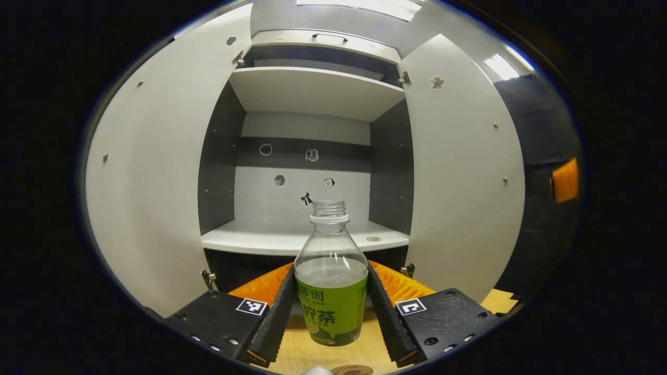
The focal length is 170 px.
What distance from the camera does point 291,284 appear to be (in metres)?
0.103

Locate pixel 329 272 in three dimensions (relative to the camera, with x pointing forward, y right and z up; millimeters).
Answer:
(100, -3, -63)

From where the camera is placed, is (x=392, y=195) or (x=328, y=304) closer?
(x=328, y=304)

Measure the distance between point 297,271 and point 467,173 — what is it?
0.946 feet

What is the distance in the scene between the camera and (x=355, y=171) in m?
0.596

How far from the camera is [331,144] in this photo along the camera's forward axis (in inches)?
22.46

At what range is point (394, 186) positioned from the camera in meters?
0.455

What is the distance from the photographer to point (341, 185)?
1.913ft

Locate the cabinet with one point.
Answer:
[301,237]

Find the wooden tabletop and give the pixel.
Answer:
(302, 354)

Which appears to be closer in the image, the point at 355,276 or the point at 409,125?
the point at 355,276

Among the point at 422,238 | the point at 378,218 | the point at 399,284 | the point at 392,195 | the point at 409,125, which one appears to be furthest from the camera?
the point at 378,218

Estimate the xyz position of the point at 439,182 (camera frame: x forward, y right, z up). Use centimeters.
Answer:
(27.8, 20.8, 1.7)

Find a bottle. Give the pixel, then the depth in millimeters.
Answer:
(332,299), 93 millimeters

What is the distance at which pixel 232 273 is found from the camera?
1.162ft

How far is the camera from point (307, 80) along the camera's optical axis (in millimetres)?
330

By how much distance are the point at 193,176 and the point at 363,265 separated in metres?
0.297

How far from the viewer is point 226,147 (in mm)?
377

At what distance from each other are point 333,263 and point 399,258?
1.170 ft

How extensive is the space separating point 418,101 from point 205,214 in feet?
1.855
